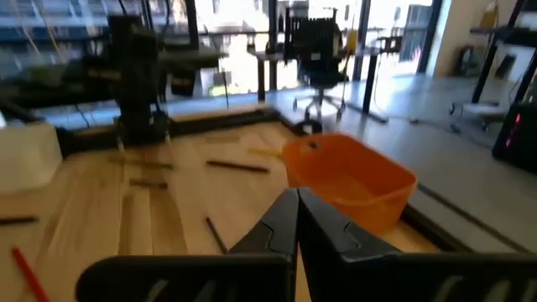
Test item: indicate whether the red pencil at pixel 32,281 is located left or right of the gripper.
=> Left.
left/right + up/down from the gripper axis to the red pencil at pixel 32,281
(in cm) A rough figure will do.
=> Left: 30cm, down: 20cm.
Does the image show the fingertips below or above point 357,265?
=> Above.
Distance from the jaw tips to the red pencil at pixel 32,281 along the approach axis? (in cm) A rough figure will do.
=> 15cm.
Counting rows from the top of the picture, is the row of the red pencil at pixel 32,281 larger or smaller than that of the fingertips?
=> Larger.
